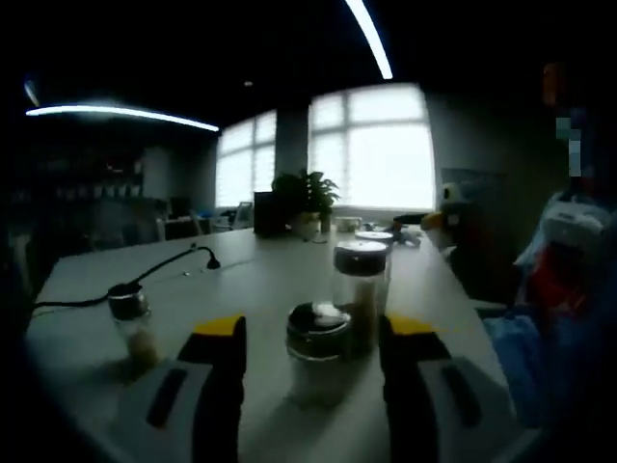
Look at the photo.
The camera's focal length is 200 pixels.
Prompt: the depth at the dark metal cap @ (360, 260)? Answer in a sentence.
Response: The depth of the dark metal cap @ (360, 260) is 7.3 inches.

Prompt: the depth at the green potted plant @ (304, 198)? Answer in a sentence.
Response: The depth of the green potted plant @ (304, 198) is 41.9 inches.

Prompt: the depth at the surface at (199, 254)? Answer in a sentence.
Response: The depth of the surface at (199, 254) is 24.9 inches.

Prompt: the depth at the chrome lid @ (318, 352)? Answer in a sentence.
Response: The depth of the chrome lid @ (318, 352) is 4.5 inches.

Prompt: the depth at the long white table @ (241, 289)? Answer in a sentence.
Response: The depth of the long white table @ (241, 289) is 14.6 inches.

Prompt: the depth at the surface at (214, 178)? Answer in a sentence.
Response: The depth of the surface at (214, 178) is 157.1 inches.

